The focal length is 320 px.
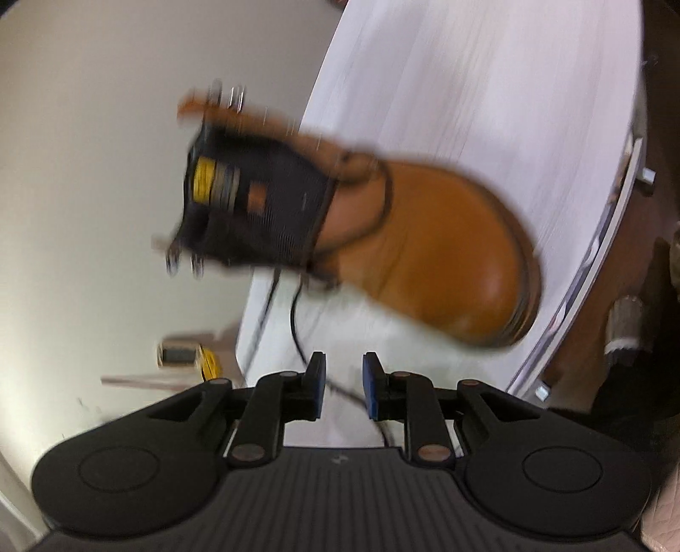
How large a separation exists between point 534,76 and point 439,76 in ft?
0.298

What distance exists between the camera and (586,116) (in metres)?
0.138

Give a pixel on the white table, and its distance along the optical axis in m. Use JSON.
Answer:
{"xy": [489, 85], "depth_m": 0.187}

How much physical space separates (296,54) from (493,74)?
57.56 inches

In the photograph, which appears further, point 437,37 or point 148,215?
point 148,215

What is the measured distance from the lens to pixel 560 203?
16.9 centimetres

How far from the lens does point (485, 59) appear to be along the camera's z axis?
0.184 m

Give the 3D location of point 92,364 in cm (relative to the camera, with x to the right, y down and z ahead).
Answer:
(-152.0, 44.1, 139.1)

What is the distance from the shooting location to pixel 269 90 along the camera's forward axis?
1244mm

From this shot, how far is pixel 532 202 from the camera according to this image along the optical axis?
0.613ft

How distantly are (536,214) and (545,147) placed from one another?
1.93 inches

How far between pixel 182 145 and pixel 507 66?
1.415 metres

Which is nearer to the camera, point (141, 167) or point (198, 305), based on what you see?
point (141, 167)

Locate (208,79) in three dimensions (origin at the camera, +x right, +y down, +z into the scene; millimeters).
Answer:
(-615, -946, 1070)

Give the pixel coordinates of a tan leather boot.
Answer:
[446, 255]

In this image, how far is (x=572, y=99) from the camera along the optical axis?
0.142 meters

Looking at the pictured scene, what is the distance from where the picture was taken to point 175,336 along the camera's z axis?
1.647 metres

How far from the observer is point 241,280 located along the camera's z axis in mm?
1722

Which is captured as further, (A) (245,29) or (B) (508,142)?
(A) (245,29)
